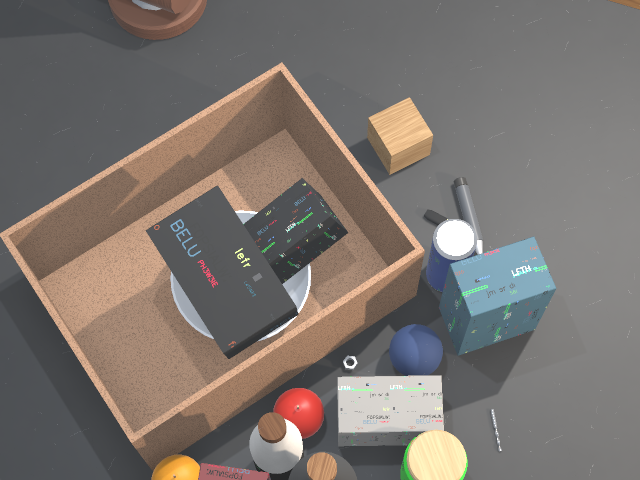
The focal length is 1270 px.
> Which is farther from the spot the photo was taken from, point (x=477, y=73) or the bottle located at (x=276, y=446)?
point (x=477, y=73)
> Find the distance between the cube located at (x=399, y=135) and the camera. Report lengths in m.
approximately 1.65 m
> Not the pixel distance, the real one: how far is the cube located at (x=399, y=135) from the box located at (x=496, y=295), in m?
approximately 0.29 m
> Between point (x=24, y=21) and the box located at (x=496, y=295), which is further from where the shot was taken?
point (x=24, y=21)
